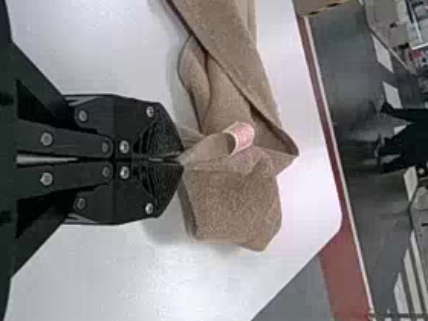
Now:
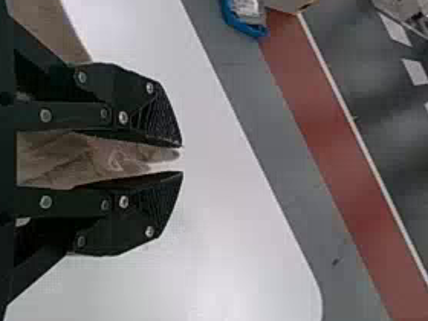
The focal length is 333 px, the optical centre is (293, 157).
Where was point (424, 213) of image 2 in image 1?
[374, 224]
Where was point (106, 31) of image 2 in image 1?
[270, 26]
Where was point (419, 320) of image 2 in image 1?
[352, 313]
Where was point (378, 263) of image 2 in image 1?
[329, 256]
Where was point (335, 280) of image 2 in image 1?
hidden
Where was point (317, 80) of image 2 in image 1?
hidden
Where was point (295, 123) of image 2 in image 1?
hidden
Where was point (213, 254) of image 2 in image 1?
[304, 169]
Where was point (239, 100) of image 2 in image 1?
hidden
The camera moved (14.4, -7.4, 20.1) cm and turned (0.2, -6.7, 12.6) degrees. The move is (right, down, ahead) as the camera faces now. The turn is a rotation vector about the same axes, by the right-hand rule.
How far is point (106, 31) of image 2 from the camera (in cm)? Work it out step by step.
Match in image 1: (270, 26)
Lens distortion: small
With the camera's turn undone = (270, 26) rotated by (-0.2, 6.7, -12.6) degrees = (281, 32)
Shift in x = 281 − 106 = 175 px
Pixels from centre = 281 − 293 = -12 px
Depth = (focal length × move right − pixels from centre × move ahead) ÷ shift = (333 × 14.4 − (-12) × 20.1) ÷ 175 = (4795.2 − (-241.2)) ÷ 175 = 5036.4 ÷ 175 = 28.8 cm
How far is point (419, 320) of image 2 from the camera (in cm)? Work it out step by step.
Match in image 1: (352, 313)
Lens distortion: small
With the camera's turn undone = (352, 313) rotated by (-0.2, 6.7, -12.6) degrees = (427, 298)
Shift in y = 298 − 320 = -22 px
Pixels from centre = 298 − 157 = 141 px
Depth = (focal length × move down − pixels from centre × move ahead) ÷ shift = (333 × (-7.4) − 141 × 20.1) ÷ (-22) = (-2464.2 − 2834.1) ÷ (-22) = -5298.3 ÷ (-22) = 240.8 cm
